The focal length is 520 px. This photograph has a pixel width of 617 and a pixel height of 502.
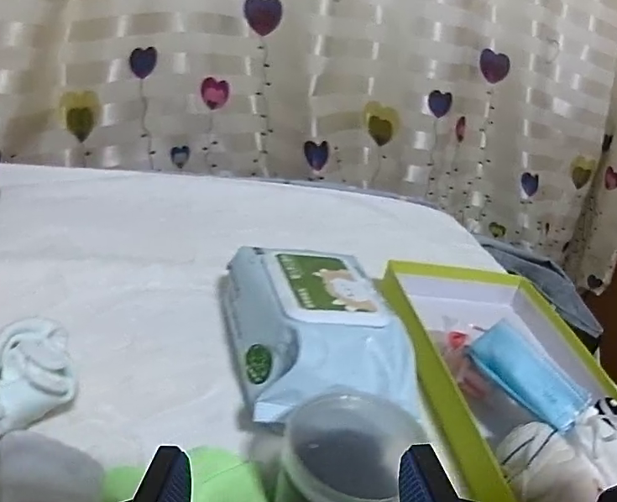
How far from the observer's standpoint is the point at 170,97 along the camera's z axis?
70.8 centimetres

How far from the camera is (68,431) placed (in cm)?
25.4

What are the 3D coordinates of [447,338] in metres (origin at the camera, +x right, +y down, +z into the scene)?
(0.105, 0.064, 0.377)

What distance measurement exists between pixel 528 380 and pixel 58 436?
279 millimetres

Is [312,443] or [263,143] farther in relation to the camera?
[263,143]

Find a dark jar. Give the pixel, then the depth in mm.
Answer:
(348,459), 213 mm

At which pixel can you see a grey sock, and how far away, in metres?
[42,493], 0.170 metres

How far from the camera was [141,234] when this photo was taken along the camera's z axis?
46.2 centimetres

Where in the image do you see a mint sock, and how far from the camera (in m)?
(29,371), 0.230 m

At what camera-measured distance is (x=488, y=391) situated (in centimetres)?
33.0

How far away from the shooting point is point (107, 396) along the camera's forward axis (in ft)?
0.938

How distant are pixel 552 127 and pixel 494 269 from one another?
505mm

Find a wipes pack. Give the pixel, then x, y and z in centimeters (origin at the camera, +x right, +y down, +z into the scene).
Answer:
(327, 333), at (1.1, 4.4, 27.7)

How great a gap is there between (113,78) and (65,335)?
1.624ft

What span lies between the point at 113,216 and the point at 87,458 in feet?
1.076

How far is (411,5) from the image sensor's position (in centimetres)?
74.1

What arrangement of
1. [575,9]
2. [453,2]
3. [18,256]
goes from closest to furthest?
1. [18,256]
2. [453,2]
3. [575,9]

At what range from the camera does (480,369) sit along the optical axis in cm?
31.7

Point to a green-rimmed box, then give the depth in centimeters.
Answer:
(453, 400), 30.8 centimeters

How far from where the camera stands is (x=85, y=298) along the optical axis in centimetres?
36.4

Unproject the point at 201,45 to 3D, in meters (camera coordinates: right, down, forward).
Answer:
(-0.152, -0.302, 0.702)

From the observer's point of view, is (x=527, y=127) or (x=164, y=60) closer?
(x=164, y=60)
